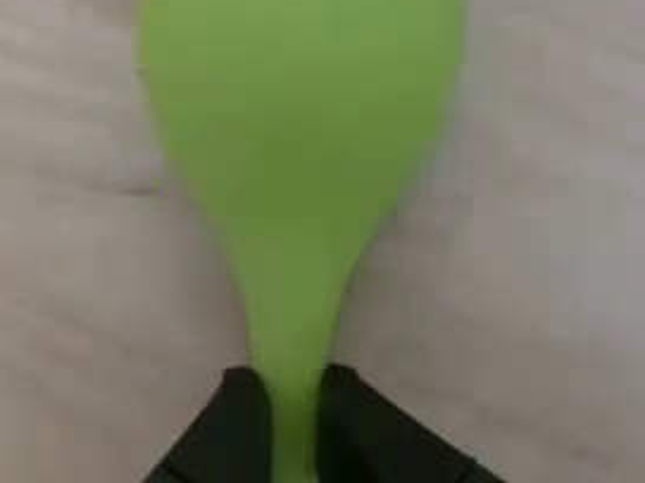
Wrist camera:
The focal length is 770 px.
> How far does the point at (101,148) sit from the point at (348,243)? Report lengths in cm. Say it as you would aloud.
four centimetres
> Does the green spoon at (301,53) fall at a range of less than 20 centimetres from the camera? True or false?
true
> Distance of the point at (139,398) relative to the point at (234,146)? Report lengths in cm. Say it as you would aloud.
four centimetres
